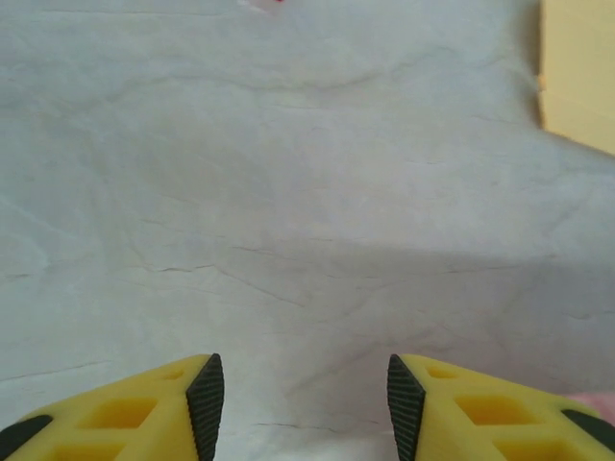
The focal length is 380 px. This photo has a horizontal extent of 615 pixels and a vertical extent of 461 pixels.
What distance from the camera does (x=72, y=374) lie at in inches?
7.32

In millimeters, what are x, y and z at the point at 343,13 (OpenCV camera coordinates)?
(31, -161, 277)

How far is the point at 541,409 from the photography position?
0.062 metres

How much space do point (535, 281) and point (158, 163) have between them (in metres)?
0.280

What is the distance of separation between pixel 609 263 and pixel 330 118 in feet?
0.869

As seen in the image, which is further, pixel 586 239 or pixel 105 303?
pixel 586 239

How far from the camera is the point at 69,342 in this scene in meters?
0.188

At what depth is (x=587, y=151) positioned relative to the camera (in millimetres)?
329

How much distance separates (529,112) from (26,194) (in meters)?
0.367

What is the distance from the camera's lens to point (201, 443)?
0.075m

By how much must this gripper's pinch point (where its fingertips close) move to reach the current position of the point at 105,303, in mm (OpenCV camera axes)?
(-104, 2, 103)

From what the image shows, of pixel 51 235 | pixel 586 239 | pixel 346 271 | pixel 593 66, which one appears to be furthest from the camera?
pixel 593 66

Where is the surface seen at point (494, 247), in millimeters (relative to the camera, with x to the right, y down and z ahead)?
(143, 12, 279)

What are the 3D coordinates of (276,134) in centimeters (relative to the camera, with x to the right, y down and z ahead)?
(-1.7, -6.2, 24.3)

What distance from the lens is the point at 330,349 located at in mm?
227

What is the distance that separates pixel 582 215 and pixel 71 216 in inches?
14.77

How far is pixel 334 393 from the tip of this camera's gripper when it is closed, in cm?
14.5

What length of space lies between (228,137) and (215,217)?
51 mm

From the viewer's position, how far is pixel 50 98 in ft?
0.677

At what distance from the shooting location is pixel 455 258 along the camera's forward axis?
266mm

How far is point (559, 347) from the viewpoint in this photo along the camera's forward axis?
28.0cm

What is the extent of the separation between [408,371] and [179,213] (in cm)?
17.1

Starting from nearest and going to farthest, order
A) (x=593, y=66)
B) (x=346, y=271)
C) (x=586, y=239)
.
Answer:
1. (x=346, y=271)
2. (x=586, y=239)
3. (x=593, y=66)

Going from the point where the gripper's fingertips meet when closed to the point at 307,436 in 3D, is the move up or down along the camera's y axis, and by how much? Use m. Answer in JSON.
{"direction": "down", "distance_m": 0.082}

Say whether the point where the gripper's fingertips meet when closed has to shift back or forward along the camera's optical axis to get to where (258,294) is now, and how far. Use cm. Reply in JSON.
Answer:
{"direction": "forward", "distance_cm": 12.8}

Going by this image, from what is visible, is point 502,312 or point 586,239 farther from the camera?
point 586,239
